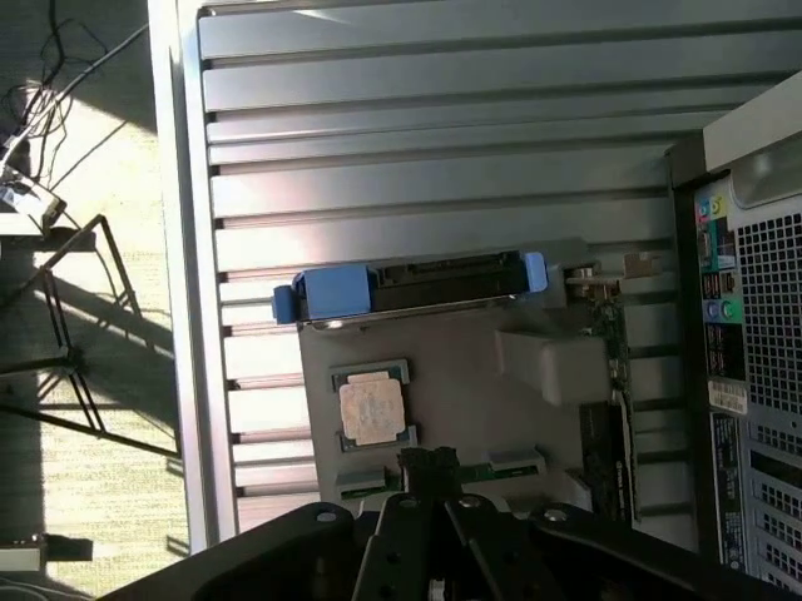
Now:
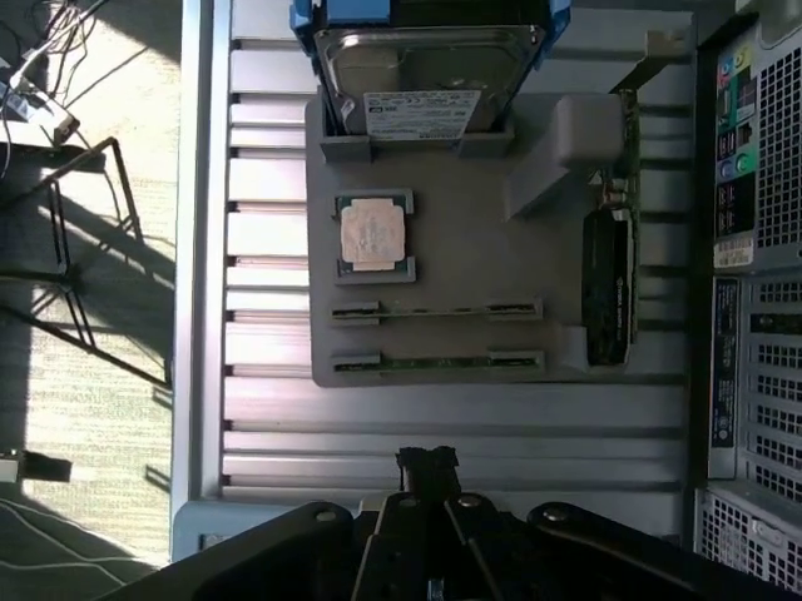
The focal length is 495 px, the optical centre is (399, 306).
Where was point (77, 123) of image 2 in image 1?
[63, 204]
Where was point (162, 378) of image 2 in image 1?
[173, 449]
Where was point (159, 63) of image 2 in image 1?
[139, 136]
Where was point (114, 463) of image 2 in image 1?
[135, 537]
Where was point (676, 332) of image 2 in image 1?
[678, 462]
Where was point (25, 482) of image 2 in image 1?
[49, 565]
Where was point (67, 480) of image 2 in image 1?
[89, 558]
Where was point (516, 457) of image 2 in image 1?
hidden
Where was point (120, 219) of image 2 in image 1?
[116, 295]
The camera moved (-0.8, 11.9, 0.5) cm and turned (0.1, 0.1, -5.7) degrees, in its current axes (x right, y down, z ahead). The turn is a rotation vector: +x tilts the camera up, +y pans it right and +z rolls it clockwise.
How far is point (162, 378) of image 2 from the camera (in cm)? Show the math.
Match in image 1: (173, 449)
Lens distortion: small
With the camera's turn undone = (173, 449) rotated by (-0.1, -0.1, 5.7) degrees = (159, 427)
Shift in y = 427 - 378 = 49 px
Pixels from centre = 427 - 306 = 121 px
Depth = (focal length * move down - pixels from centre * move ahead) / shift = (495 * 11.9 - 121 * 0.5) / 49 = (5890.5 - 60.5) / 49 = 5830 / 49 = 119.0 cm
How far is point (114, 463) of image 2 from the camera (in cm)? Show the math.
Match in image 1: (135, 537)
Lens distortion: small
With the camera's turn undone = (135, 537) rotated by (-0.1, -0.1, 5.7) degrees = (112, 511)
Shift in y = 511 - 463 = 48 px
Pixels from centre = 511 - 306 = 205 px
Depth = (focal length * move down - pixels from centre * move ahead) / shift = (495 * 11.9 - 205 * 0.5) / 48 = (5890.5 - 102.5) / 48 = 5788 / 48 = 120.6 cm
